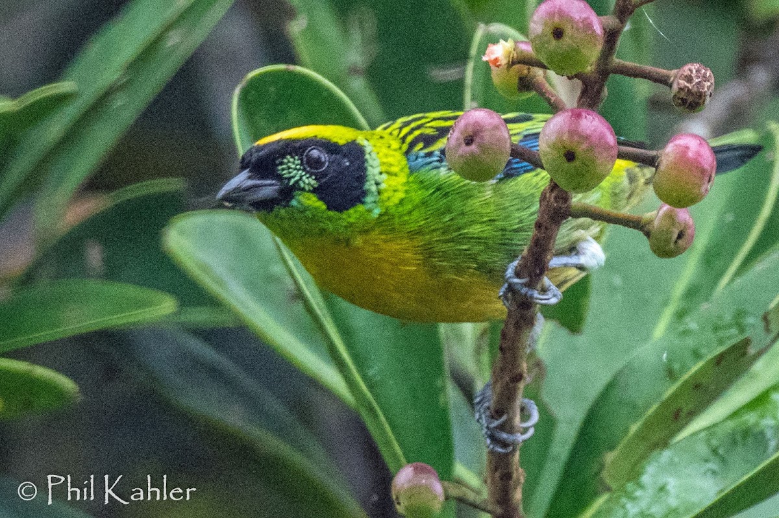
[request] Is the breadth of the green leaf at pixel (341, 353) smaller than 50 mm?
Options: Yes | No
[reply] Yes
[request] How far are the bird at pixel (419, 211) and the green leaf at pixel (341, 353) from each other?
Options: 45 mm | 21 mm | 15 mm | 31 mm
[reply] 45 mm
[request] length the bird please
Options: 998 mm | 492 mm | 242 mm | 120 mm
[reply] 120 mm
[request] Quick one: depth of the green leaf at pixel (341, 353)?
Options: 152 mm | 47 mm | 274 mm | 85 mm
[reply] 274 mm
